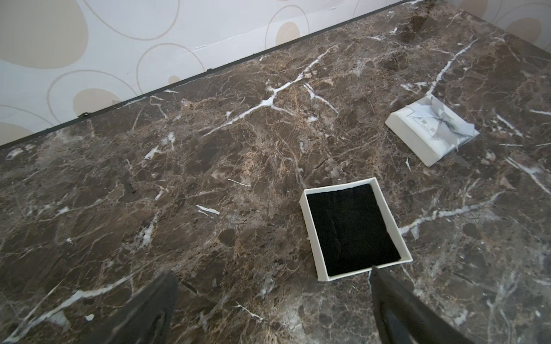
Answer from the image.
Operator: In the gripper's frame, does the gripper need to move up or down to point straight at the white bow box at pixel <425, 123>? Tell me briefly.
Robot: Go up.
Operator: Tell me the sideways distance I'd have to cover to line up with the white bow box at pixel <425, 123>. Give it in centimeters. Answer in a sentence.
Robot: Relative to the jaws, the side-to-side position of the white bow box at pixel <425, 123> is 18.6 cm right.
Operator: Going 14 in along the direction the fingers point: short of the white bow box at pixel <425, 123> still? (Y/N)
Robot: N
